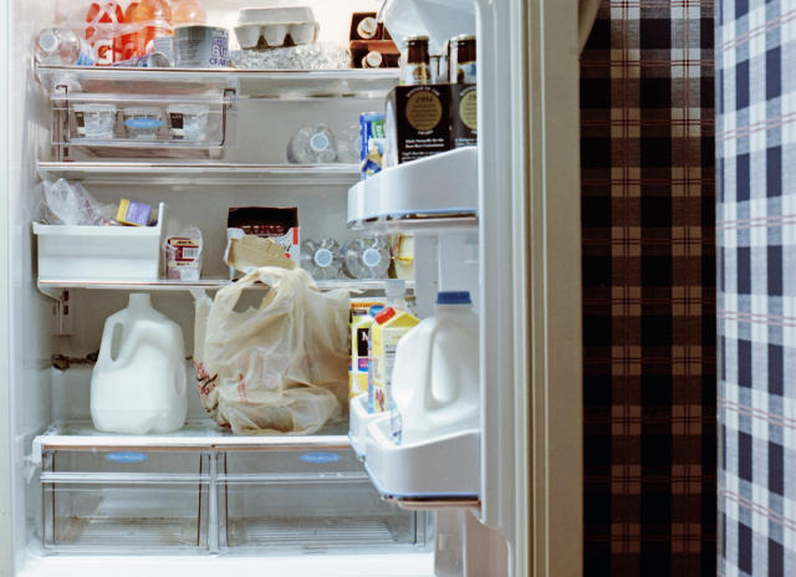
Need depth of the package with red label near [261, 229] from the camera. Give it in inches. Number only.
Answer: 117.9
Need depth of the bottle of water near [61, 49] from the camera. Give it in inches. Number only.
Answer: 111.8
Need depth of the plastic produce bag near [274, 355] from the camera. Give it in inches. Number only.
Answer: 109.9
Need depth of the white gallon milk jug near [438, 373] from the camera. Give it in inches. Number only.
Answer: 76.3
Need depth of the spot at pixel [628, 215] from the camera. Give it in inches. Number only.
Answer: 73.3
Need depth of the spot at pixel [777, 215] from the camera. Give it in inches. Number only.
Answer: 66.1
